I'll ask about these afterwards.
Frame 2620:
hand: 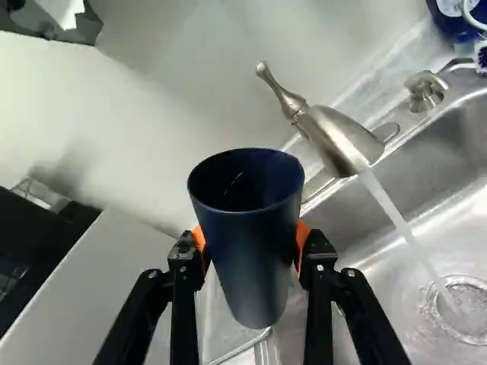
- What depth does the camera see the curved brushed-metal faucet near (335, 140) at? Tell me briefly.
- 17.1 centimetres, roughly.
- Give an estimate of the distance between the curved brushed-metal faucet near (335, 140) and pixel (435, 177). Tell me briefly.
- About 37.0 centimetres.
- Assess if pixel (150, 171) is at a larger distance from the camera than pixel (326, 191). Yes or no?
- yes
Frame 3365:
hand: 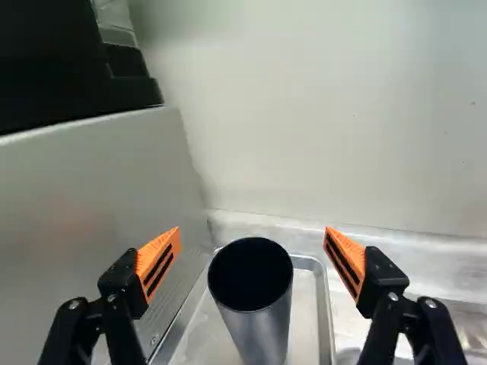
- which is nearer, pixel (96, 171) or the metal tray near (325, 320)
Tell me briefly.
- Pretty sure it's pixel (96, 171).
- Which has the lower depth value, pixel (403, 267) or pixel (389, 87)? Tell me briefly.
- Pixel (389, 87), by the look of it.
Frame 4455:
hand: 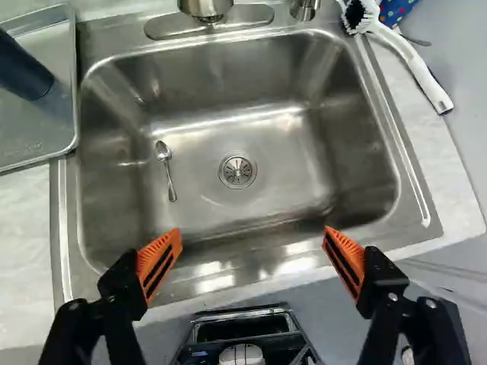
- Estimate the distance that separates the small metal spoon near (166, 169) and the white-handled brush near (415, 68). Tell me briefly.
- The distance is about 61.3 centimetres.
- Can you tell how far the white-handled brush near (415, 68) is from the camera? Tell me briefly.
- Maybe 34.9 centimetres.
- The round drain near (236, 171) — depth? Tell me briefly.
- That's 53.4 centimetres.
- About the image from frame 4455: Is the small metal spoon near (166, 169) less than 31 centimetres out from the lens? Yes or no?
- no
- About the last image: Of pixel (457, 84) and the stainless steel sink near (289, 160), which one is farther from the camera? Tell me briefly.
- The stainless steel sink near (289, 160) is farther.
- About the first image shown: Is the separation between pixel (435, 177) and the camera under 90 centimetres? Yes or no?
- yes
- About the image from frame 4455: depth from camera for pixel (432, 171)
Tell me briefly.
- Close to 32.5 centimetres.
